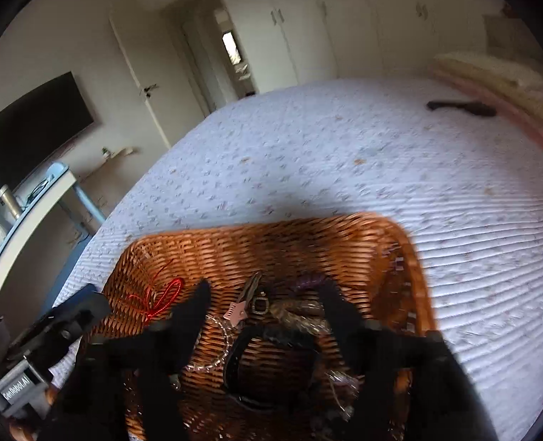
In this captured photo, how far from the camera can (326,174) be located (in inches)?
12.84

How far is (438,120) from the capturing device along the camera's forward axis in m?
0.396

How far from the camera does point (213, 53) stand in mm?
2760

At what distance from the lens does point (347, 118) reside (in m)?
0.488

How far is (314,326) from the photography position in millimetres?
117

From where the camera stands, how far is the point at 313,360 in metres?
0.114

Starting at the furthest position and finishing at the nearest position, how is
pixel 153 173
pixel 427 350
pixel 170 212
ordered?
1. pixel 153 173
2. pixel 170 212
3. pixel 427 350

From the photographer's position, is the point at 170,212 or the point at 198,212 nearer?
the point at 198,212

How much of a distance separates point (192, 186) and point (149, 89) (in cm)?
205.9

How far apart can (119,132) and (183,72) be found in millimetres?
1280

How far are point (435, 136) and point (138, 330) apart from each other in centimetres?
59.7

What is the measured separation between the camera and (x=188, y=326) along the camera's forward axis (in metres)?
0.083

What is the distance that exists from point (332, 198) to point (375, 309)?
16.5cm

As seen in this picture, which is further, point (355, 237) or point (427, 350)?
point (355, 237)

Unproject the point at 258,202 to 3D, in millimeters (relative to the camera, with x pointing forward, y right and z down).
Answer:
(320, -19, -26)

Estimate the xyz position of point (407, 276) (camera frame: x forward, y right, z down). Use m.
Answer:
(0.121, 0.090, 0.036)

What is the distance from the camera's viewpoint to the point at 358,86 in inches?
30.48

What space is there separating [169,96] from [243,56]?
994mm

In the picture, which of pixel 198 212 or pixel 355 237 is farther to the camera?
pixel 198 212

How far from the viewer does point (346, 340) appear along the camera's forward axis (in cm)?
7.5

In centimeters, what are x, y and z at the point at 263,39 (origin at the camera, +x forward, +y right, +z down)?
(134.0, -5.3, -148.9)

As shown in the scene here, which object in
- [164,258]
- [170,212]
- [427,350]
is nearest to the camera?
[427,350]

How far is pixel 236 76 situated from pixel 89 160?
126.46 inches
